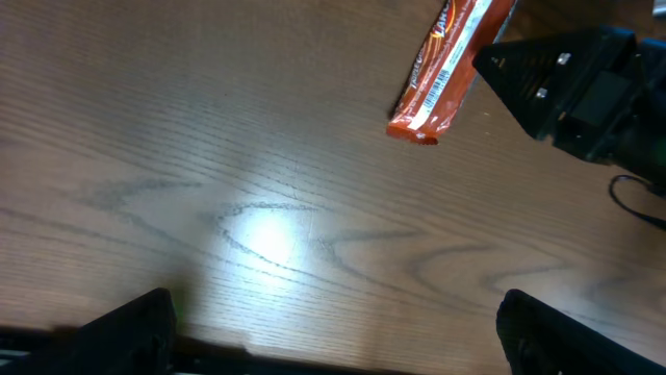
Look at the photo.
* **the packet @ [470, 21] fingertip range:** 245 mm
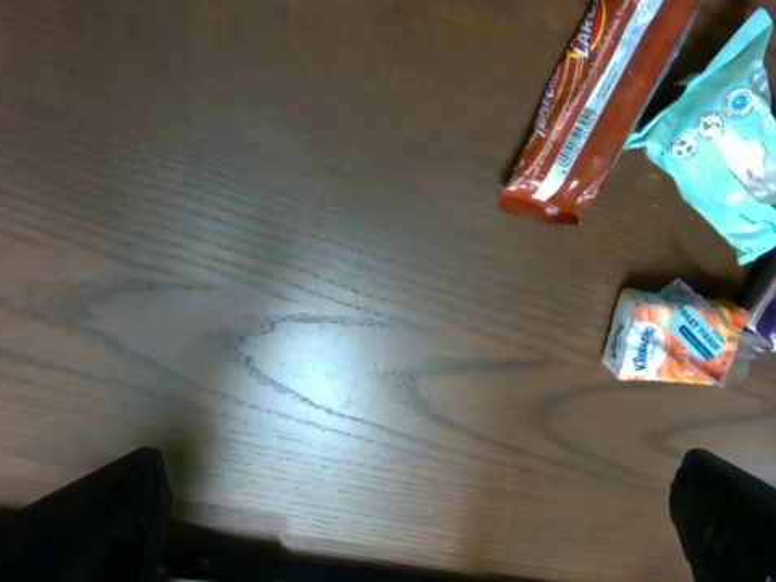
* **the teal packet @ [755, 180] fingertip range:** 260 mm
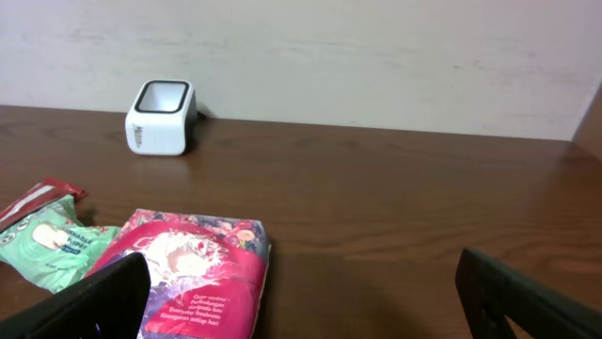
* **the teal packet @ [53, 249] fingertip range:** 266 mm
